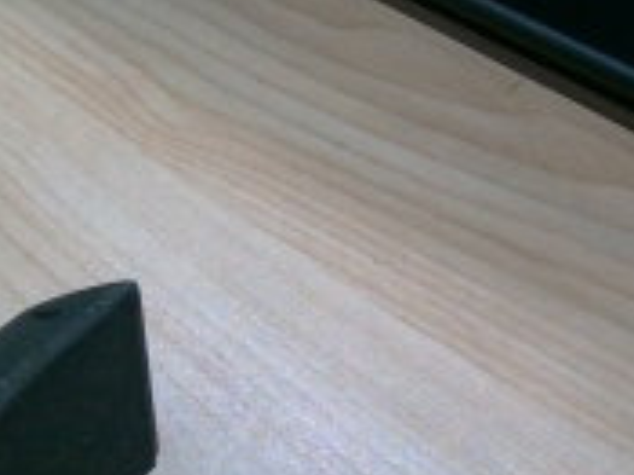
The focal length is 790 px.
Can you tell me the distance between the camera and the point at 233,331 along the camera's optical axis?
89 mm

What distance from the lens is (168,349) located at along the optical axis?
0.285 ft

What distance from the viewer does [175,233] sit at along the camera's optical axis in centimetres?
9.8

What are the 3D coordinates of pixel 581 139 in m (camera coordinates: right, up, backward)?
(0.042, 0.015, -0.120)

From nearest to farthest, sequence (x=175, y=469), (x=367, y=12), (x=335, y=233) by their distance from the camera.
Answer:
(x=175, y=469), (x=335, y=233), (x=367, y=12)

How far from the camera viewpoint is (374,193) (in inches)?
4.17

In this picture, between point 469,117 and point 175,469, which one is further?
point 469,117

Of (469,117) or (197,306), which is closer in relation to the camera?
(197,306)

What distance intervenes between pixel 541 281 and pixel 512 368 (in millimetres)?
15

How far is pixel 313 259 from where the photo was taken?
0.097 m

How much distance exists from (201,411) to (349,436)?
0.050ft

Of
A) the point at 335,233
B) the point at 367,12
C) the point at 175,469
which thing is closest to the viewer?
the point at 175,469

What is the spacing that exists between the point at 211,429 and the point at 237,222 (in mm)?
29

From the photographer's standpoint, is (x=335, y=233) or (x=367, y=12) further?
(x=367, y=12)

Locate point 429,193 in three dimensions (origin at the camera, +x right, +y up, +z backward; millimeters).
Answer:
(16, 6, -107)

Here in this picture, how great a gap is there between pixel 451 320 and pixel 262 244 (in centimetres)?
2.5

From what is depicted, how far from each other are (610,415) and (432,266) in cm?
2.8

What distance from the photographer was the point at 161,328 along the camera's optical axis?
89 mm

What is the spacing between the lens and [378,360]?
0.088 metres

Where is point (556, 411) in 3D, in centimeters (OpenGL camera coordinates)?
(2.7, -2.0, -8.5)

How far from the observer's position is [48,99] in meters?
0.113

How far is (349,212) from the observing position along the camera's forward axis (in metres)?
0.103
